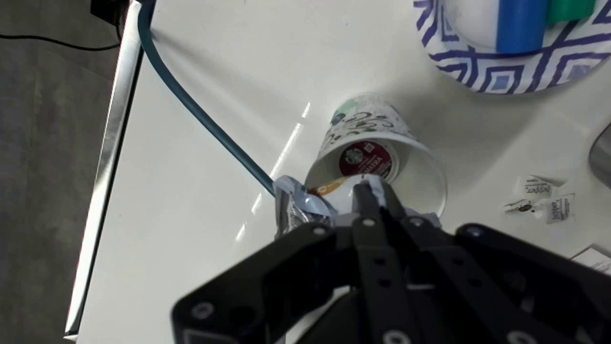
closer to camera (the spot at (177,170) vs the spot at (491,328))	The spot at (491,328).
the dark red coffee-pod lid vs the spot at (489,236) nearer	The spot at (489,236).
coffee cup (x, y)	(365,116)
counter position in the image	(157,248)
